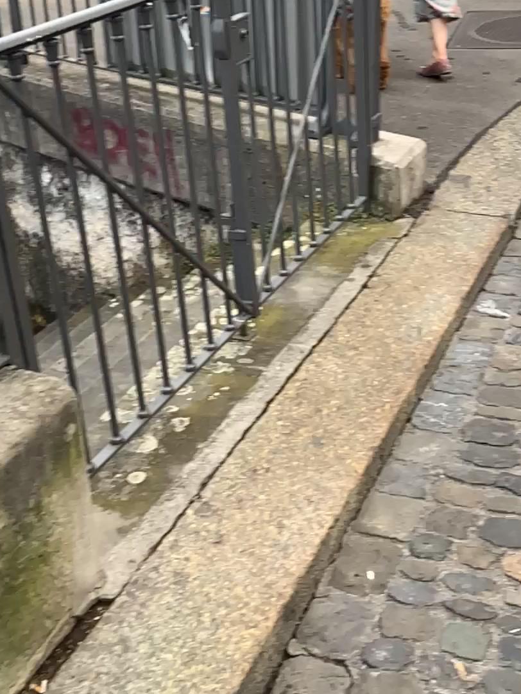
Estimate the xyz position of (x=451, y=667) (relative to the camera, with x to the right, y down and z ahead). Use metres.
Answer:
(0.34, 0.57, 1.94)

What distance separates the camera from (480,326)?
9.85 ft

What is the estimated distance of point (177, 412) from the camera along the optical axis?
261cm

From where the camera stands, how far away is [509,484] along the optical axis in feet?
7.77

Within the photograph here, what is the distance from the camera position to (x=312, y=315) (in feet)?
9.69

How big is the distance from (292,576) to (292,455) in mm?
399

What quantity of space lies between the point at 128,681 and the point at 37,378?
56 cm

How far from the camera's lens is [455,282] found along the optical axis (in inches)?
125

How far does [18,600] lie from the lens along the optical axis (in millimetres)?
1803

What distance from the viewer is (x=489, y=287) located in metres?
3.21

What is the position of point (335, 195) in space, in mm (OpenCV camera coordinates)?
(282, -564, 3815)

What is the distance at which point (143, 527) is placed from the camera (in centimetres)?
220

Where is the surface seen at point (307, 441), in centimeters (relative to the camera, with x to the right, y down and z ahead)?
(11, 22, 247)

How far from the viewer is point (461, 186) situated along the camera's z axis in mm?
3855
